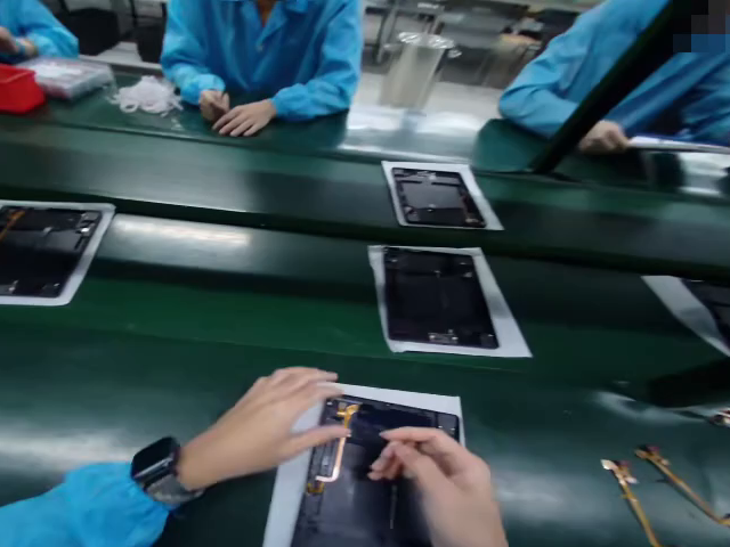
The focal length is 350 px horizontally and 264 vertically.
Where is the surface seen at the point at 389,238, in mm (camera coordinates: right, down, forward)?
(39, -79, 699)

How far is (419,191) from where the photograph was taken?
0.798 m

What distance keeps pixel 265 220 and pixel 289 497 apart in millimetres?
563

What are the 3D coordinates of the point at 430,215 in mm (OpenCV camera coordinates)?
(109, -130, 720)

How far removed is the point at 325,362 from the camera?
410mm

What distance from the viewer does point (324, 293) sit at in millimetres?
515

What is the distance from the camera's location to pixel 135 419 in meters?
0.297

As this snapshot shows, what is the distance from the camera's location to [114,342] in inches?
13.94

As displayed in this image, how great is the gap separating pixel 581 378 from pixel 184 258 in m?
0.593

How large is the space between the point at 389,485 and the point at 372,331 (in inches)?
9.47

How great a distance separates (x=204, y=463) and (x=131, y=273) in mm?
382

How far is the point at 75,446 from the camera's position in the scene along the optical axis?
0.867ft

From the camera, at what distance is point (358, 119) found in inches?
92.89

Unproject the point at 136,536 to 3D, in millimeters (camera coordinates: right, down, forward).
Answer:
(-156, 242, 178)

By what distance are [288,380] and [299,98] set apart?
2.890 feet

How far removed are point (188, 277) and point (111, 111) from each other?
2.088ft

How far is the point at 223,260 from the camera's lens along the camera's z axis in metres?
0.532

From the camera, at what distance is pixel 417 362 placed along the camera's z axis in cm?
44.9
